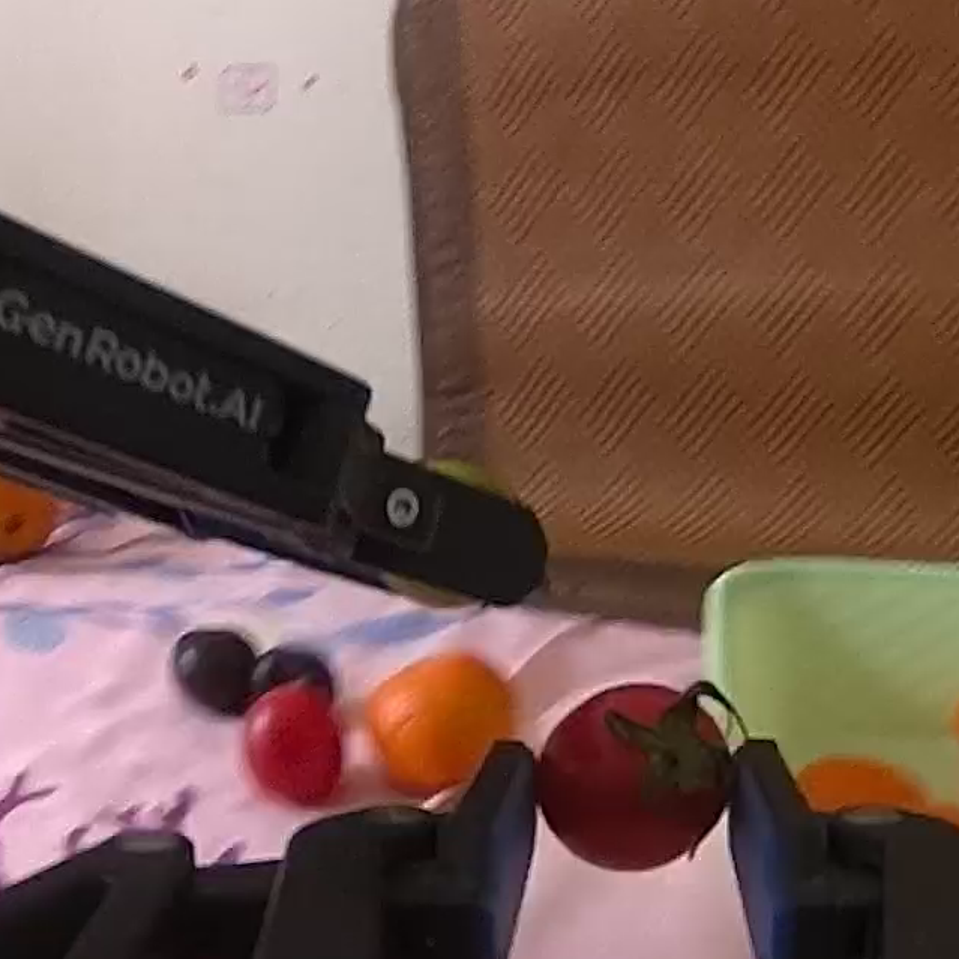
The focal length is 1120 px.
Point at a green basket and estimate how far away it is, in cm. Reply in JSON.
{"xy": [832, 653], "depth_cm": 33.8}
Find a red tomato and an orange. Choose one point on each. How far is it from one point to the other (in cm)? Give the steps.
Red tomato: pixel (290, 728), depth ≈ 28.4 cm
Orange: pixel (431, 715), depth ≈ 28.9 cm
Offset in the image plane ≈ 3.8 cm
Depth offset = 28.9 - 28.4 = 0.5 cm
Distance = √(offset in the image plane² + depth offset²) = √(3.8² + 0.5²) = 3.8 cm
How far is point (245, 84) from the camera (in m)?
0.54
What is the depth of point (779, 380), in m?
0.49
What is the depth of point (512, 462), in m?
0.54
